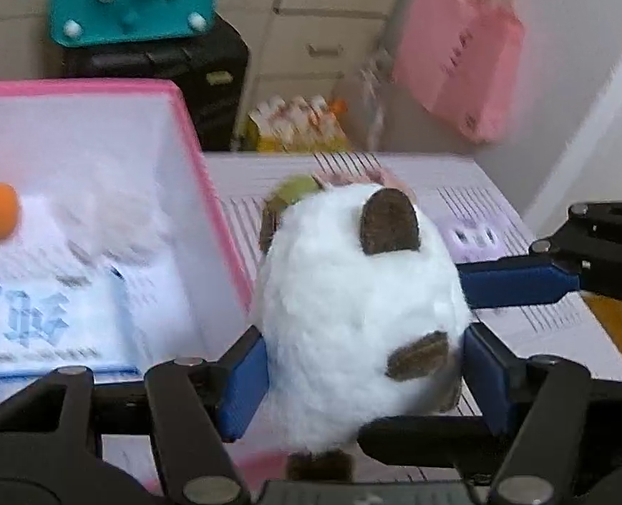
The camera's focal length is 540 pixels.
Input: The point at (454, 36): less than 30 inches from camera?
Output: no
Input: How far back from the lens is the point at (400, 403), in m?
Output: 0.13 metres
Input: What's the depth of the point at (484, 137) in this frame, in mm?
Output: 1009 millimetres
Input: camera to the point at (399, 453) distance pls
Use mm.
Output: 126 millimetres
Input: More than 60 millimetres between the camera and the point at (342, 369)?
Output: yes
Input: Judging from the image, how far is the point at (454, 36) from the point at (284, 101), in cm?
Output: 50 centimetres
